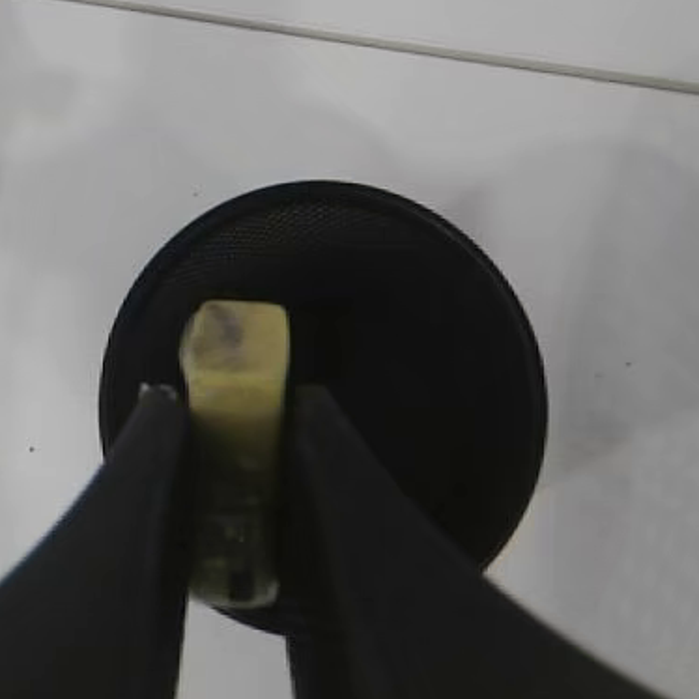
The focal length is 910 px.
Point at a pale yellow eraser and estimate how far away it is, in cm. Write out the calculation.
Pixel: (238, 369)
Opposite edges: (234, 301), (234, 608)
Size in the image = 608 - 301 = 307 px
Physical size: about 3.8 cm
Depth = focal length * physical size / size in the image = 910 * 3.8 / 307 = 11.3 cm
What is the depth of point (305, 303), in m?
0.200
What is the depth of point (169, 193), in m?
0.298
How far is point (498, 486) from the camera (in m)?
0.166
